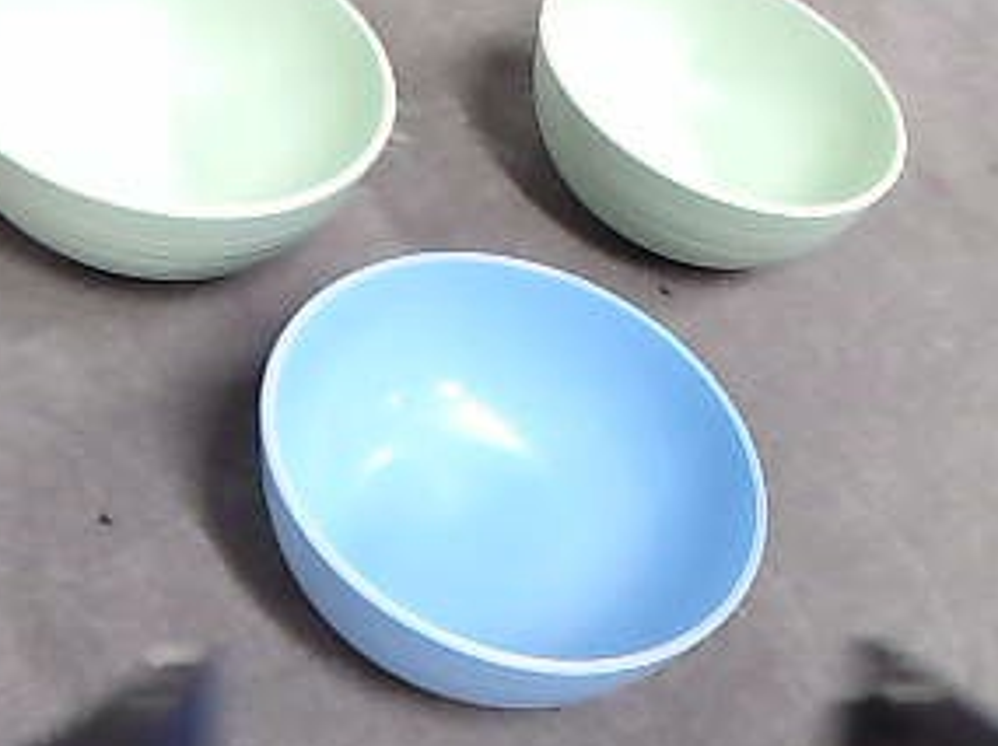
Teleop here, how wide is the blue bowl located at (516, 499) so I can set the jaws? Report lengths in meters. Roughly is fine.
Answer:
~0.14 m.
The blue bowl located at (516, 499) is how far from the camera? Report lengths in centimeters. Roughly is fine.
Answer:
~46 cm.
